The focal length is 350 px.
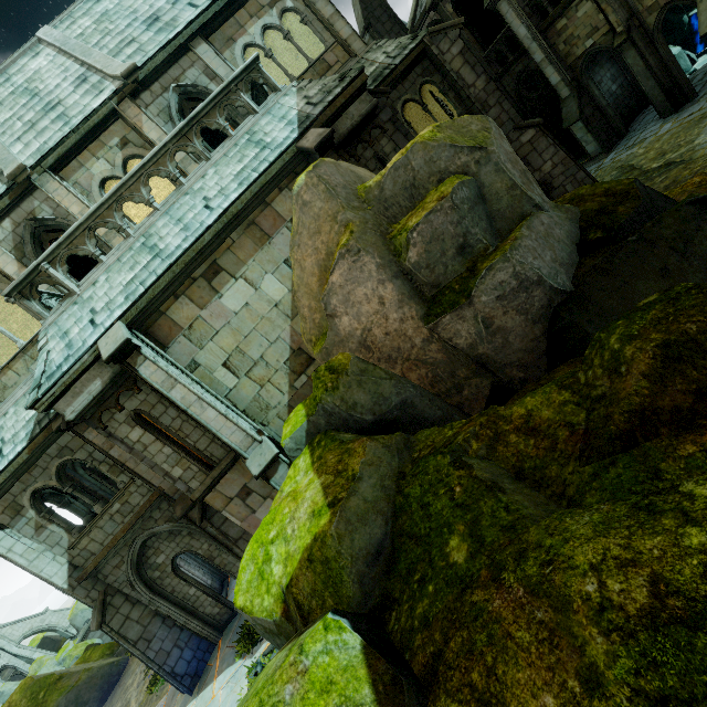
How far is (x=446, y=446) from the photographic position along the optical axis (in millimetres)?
4109

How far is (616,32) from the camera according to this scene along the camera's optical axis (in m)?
14.9

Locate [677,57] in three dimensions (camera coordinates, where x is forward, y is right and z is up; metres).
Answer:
(23.41, 21.47, 19.57)

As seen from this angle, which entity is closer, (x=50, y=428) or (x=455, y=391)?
(x=455, y=391)

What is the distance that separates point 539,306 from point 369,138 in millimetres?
7177

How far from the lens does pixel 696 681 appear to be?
1295mm

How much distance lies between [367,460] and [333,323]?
3.52 meters

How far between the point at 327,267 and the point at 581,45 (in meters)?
18.6

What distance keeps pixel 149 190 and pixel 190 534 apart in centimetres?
1062

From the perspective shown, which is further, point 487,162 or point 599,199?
point 599,199

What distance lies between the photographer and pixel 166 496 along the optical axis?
10969mm

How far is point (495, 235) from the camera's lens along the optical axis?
6672mm

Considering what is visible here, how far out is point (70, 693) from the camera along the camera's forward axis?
1683 centimetres

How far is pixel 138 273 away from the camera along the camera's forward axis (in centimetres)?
884

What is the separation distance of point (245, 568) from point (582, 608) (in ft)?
13.2

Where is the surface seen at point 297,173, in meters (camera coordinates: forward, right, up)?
(9.56, -1.51, 4.86)

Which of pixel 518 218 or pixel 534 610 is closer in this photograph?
pixel 534 610

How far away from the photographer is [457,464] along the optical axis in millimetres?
3561

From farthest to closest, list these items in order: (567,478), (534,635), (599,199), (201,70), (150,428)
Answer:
(201,70) → (150,428) → (599,199) → (567,478) → (534,635)

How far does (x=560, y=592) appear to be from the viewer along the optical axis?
73.3 inches

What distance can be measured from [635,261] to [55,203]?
49.4ft

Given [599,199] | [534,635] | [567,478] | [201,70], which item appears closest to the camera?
[534,635]

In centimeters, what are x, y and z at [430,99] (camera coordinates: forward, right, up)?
(1395, 303, 1001)
